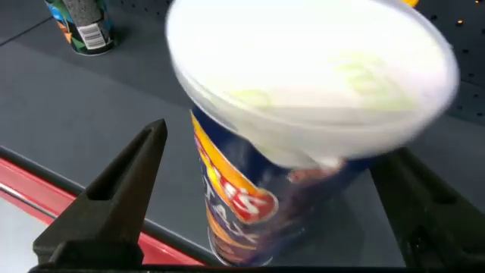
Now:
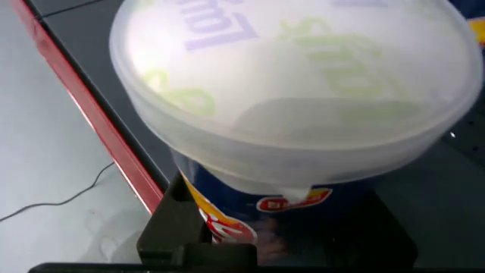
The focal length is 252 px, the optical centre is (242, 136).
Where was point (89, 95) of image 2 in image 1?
[20, 169]
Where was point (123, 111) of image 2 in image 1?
[75, 172]
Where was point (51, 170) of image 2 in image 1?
out of view
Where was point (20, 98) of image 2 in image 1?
out of view
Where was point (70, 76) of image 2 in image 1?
out of view
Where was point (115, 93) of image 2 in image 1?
[55, 156]
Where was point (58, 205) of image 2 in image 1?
out of view
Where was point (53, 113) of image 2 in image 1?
out of view
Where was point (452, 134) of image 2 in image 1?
hidden
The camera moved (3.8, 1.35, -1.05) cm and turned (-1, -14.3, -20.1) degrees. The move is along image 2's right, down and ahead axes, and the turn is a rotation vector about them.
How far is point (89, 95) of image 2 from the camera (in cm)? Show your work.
Match in image 1: (20, 169)
Lens distortion: small
Without the rotation = (20, 169) rotated by (1, 14.3, 20.1) degrees = (115, 104)
Disparity in x = 115 - 89 = 26 px
Pixels from centre = 115 - 242 = -127 px
Depth = (focal length × move right - pixels from centre × move ahead) / disparity = (252 × 3.8 - (-127) × (-1.05)) / 26 = (957.6 - 133.35) / 26 = 824.25 / 26 = 31.7 cm
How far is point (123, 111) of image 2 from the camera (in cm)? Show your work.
Match in image 1: (75, 172)
Lens distortion: small
Without the rotation = (75, 172) rotated by (1, 14.3, 20.1) degrees = (152, 121)
Disparity in x = 152 - 123 = 29 px
Pixels from centre = 152 - 242 = -90 px
Depth = (focal length × move right - pixels from centre × move ahead) / disparity = (252 × 3.8 - (-90) × (-1.05)) / 29 = (957.6 - 94.5) / 29 = 863.1 / 29 = 29.8 cm
